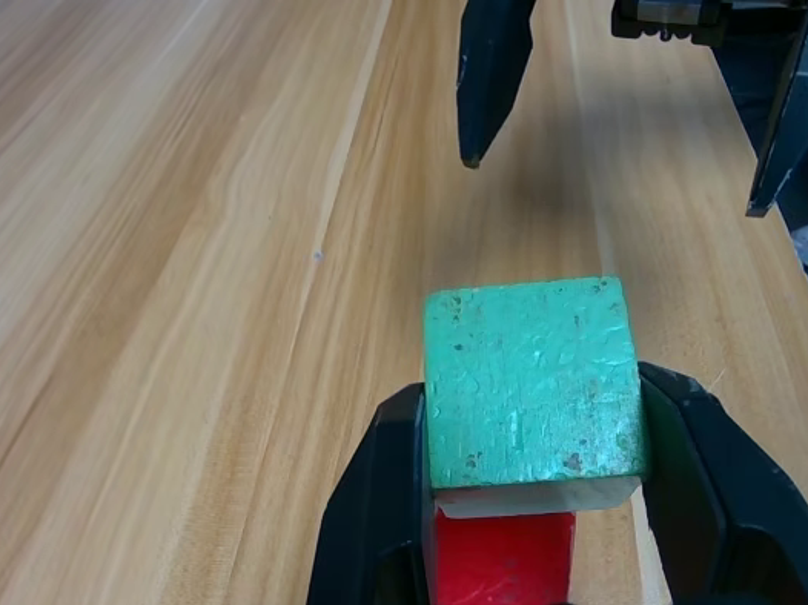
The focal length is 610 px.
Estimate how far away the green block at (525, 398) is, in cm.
11.1
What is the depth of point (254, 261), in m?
0.30
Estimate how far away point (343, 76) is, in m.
0.40
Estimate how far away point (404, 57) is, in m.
0.41
